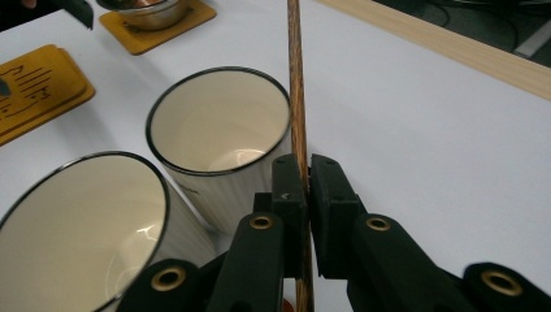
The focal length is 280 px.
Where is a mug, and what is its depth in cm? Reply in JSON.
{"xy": [218, 126], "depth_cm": 22.9}
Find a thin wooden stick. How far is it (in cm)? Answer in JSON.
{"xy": [304, 287], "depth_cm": 8.6}
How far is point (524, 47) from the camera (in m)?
1.33
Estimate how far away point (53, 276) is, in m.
0.16
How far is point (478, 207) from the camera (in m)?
0.22
